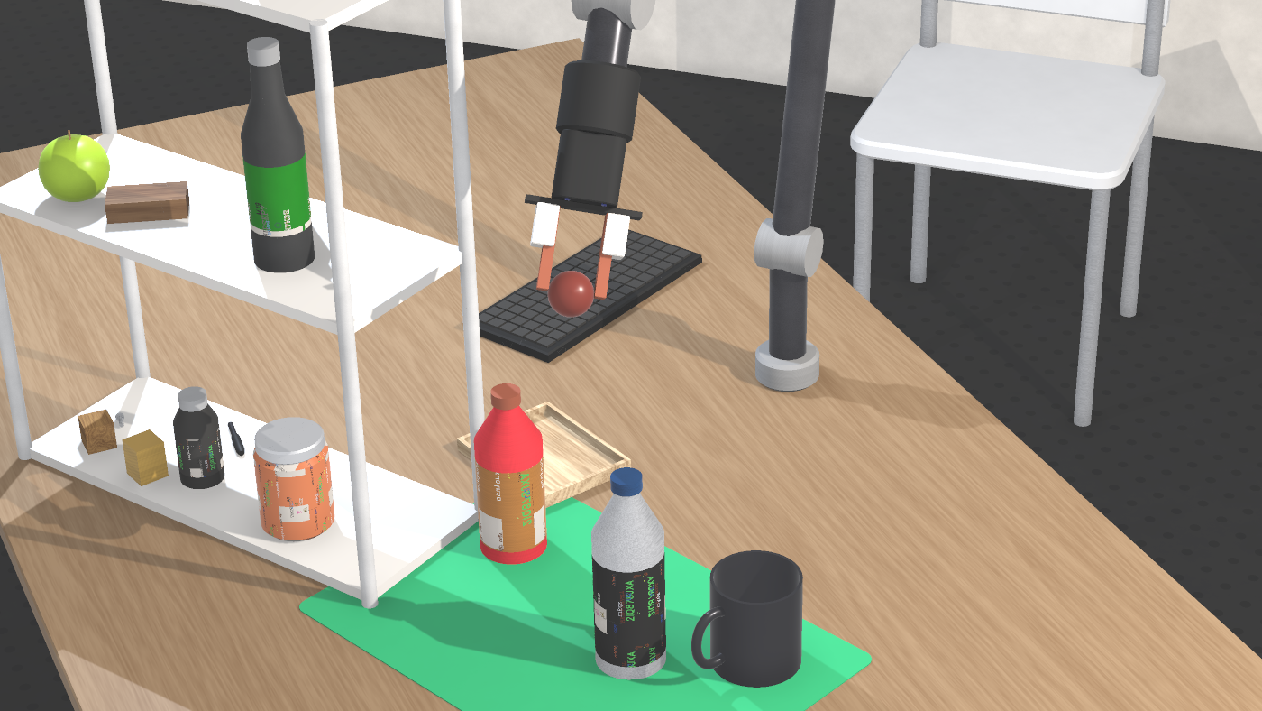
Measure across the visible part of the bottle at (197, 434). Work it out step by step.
Physical span ≈ 11.3 cm
Endpoints: (191, 387), (204, 488)
Span in pixels = √((204 − 191)² + (488 − 387)²) = 102 px
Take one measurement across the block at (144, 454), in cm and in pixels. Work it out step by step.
Physical span ≈ 5.5 cm
Endpoints: (141, 432), (149, 483)
Span in pixels = √((149 − 141)² + (483 − 432)²) = 52 px
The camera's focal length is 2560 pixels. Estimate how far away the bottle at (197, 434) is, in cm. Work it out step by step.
Depth = focal length × physical span ÷ span in pixels = 2560 × 11.3 ÷ 102 = 283.6 cm
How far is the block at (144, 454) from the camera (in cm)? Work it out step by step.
Depth = focal length × physical span ÷ span in pixels = 2560 × 5.5 ÷ 52 = 270.8 cm
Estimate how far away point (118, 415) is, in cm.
286.1
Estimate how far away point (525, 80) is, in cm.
366.4
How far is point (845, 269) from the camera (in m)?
4.653
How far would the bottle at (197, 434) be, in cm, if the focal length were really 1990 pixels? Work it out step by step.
Depth = focal length × physical span ÷ span in pixels = 1990 × 11.3 ÷ 102 = 220.5 cm
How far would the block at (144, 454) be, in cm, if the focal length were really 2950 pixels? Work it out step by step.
Depth = focal length × physical span ÷ span in pixels = 2950 × 5.5 ÷ 52 = 312.0 cm
